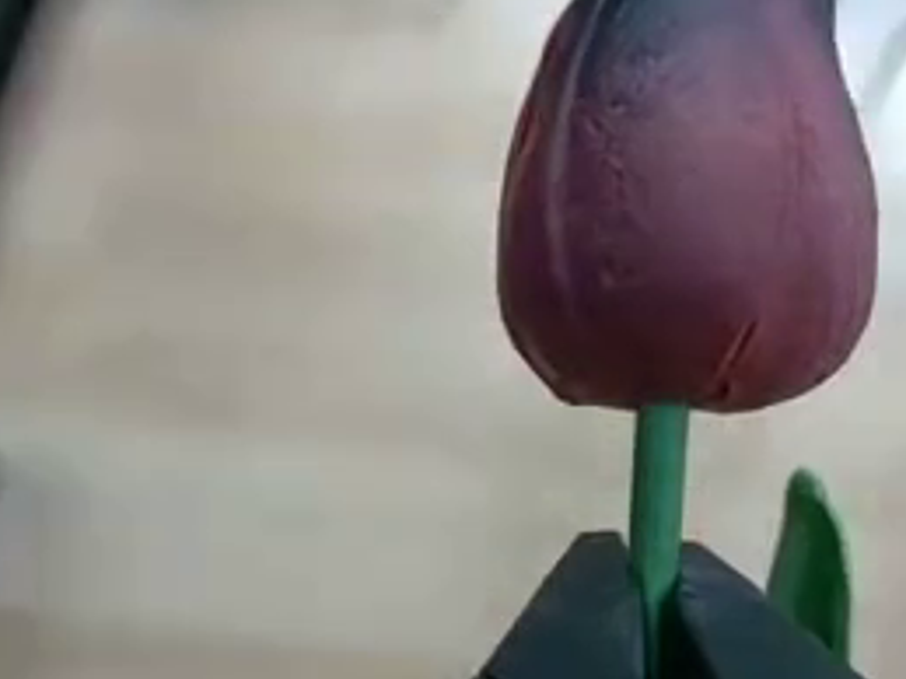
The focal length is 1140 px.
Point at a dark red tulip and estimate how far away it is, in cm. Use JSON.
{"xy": [687, 229], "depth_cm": 9.2}
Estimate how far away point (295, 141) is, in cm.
32.2
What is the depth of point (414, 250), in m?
0.311
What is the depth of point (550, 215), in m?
0.095
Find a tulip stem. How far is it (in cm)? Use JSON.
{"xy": [662, 421], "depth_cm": 10.0}
